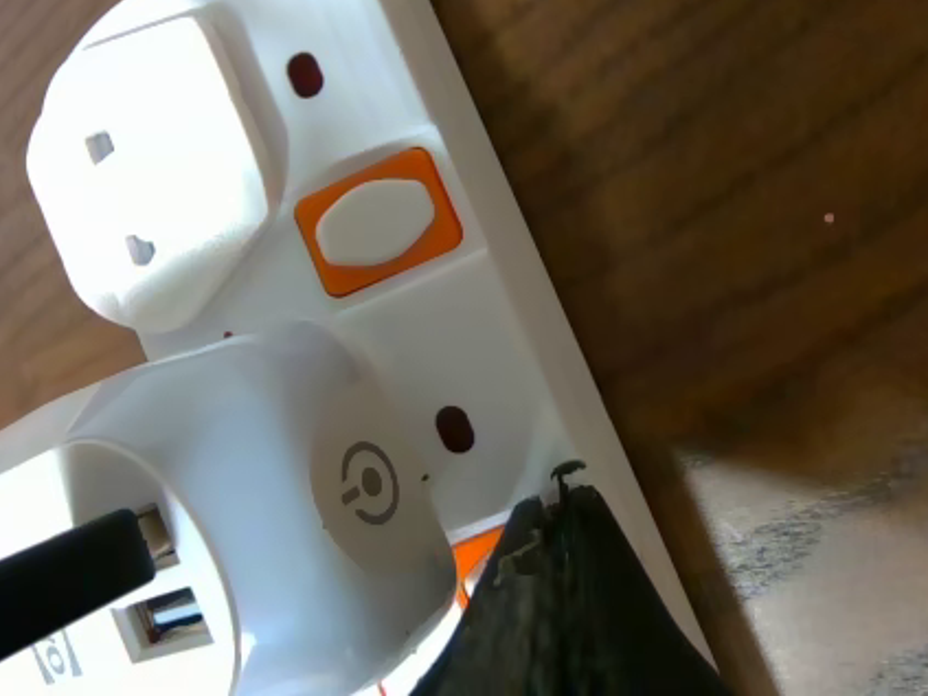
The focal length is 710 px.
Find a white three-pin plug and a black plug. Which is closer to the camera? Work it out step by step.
White three-pin plug: at (145, 183), depth ~ 11.3 cm
Black plug: at (1, 580), depth ~ 6.6 cm
Depths: 6.6 < 11.3
Answer: black plug
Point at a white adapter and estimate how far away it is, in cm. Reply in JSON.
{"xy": [312, 488], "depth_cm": 7.7}
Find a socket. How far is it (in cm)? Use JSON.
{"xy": [494, 323], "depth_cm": 10.3}
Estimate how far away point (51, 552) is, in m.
0.069
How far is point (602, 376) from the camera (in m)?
0.118
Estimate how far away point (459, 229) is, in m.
0.103
